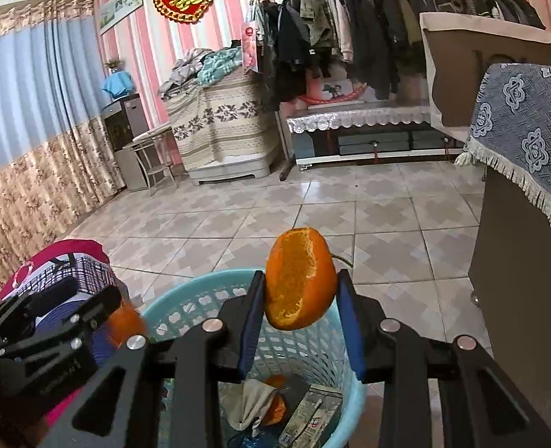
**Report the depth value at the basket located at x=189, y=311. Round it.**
~0.3 m

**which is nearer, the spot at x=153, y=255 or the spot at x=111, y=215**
the spot at x=153, y=255

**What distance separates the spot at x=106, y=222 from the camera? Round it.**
~2.0 m

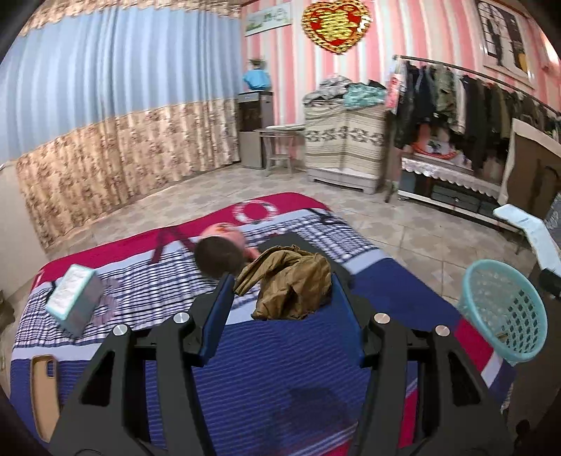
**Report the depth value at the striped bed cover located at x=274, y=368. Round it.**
~0.2 m

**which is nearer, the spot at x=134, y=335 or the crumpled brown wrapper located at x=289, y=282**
the spot at x=134, y=335

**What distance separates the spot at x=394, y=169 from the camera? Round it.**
~1.9 m

